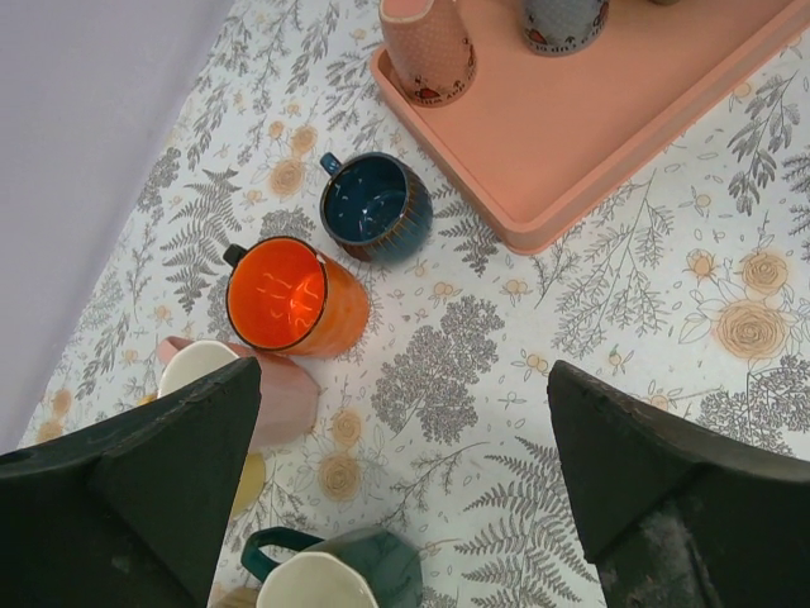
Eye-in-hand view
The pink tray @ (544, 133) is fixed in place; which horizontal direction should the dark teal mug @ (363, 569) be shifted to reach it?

Right.

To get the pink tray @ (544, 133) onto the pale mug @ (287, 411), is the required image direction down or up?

Down.

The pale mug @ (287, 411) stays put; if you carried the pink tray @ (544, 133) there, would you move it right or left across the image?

Left.

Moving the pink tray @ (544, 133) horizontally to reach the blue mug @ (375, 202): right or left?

Left.

